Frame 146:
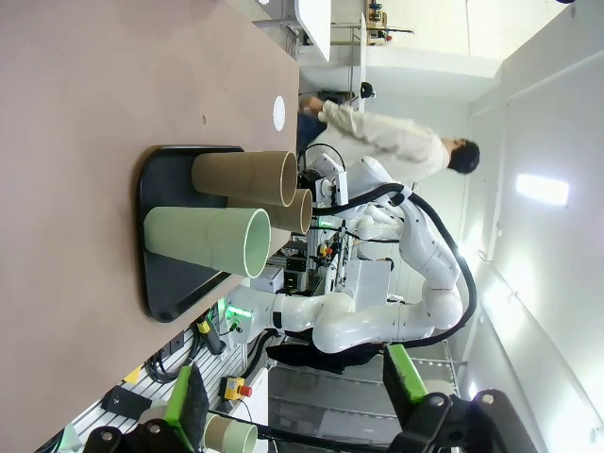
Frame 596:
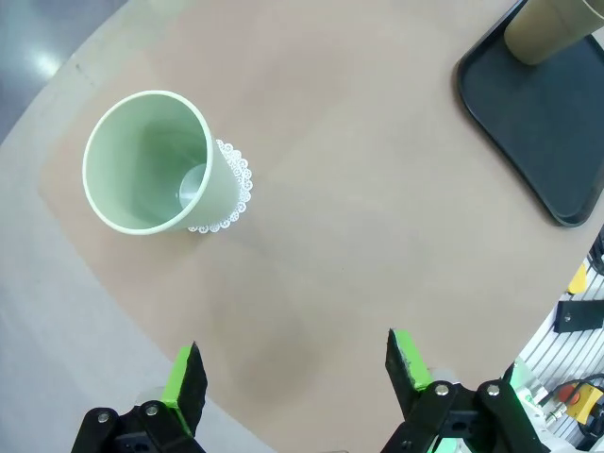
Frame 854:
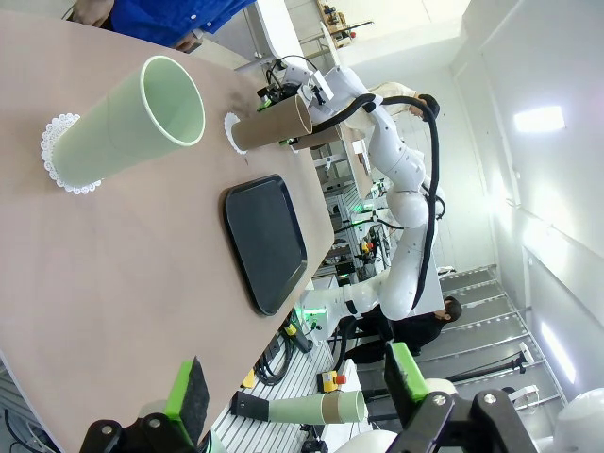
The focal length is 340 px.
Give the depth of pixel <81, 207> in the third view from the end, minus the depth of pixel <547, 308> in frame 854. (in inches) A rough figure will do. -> -111 inches
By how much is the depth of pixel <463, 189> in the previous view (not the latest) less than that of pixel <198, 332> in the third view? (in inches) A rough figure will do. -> 5 inches
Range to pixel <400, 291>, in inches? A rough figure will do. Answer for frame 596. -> 14 inches
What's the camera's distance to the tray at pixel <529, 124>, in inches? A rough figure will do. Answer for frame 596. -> 14 inches
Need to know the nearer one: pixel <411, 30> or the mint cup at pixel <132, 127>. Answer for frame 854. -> The mint cup at pixel <132, 127>
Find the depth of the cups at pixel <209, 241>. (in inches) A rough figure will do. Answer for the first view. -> 15 inches
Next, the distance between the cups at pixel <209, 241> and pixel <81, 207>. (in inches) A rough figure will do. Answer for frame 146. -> 6 inches
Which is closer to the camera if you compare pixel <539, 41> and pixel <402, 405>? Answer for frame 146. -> Pixel <402, 405>
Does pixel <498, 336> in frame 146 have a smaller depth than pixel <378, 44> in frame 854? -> Yes
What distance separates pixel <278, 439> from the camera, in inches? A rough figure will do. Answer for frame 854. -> 34 inches
